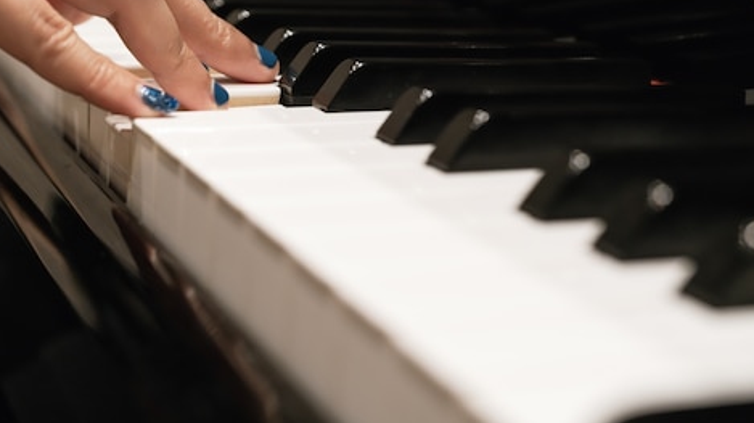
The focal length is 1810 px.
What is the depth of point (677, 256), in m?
0.351
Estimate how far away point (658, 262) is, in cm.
34.9
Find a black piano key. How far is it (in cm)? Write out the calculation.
Position in the image: (447, 105)
Endpoints: (380, 127), (740, 92)
Size in pixels = √((740 − 380)² + (127 − 92)²) = 362 px
Actual size ≈ 8.5 cm
Distance = focal length × actual size ÷ size in pixels = 1810 × 8.5 ÷ 362 = 42.5 cm
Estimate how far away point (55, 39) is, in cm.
47.2
